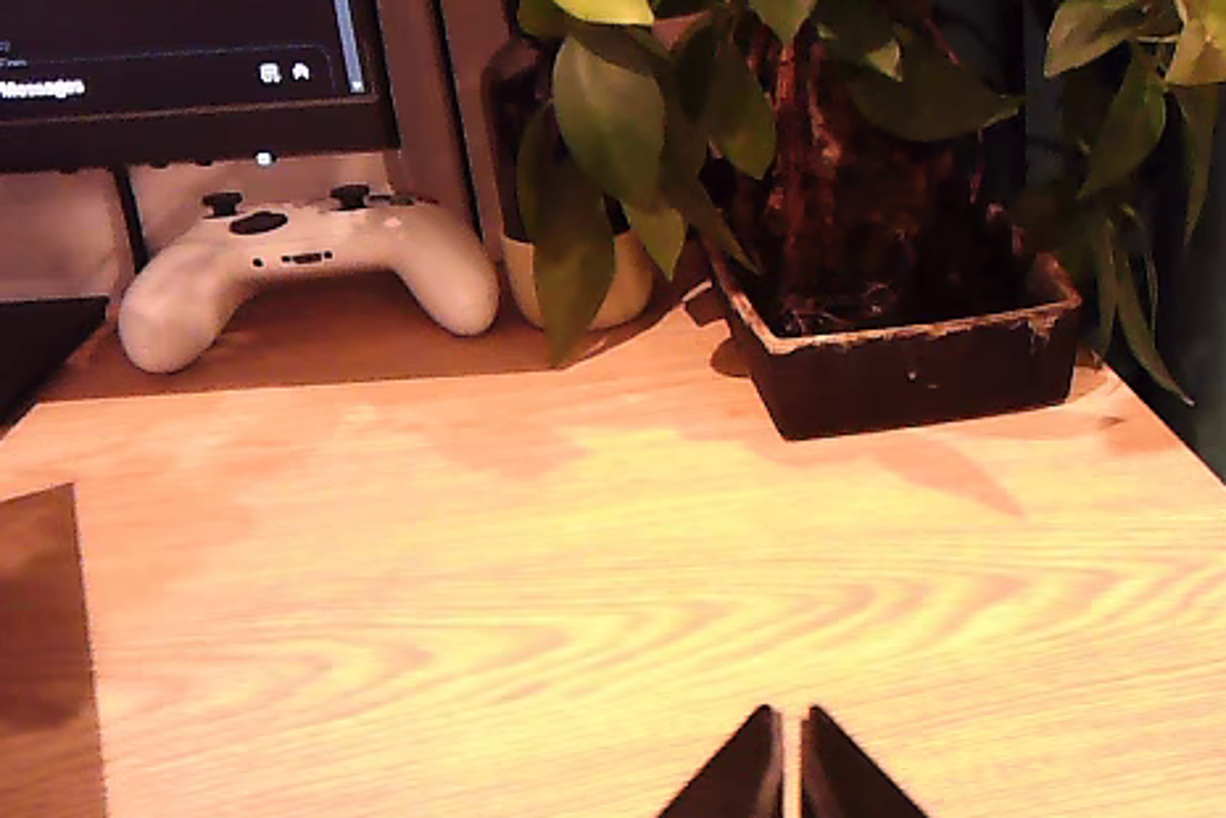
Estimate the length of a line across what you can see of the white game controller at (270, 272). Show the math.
Actual span ≈ 15.0 cm
Opposite edges: (127, 290), (480, 247)
Apparent span = √((480 - 127)² + (290 - 247)²) = 356 px
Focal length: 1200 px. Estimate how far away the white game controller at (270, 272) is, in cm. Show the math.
Depth = focal length × actual span / apparent span = 1200 × 15.0 / 356 = 50.6 cm
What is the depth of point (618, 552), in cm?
39.6
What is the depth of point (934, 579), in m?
0.377
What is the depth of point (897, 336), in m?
0.431
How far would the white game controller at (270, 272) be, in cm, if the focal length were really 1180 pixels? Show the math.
Depth = focal length × actual span / apparent span = 1180 × 15.0 / 356 = 49.7 cm
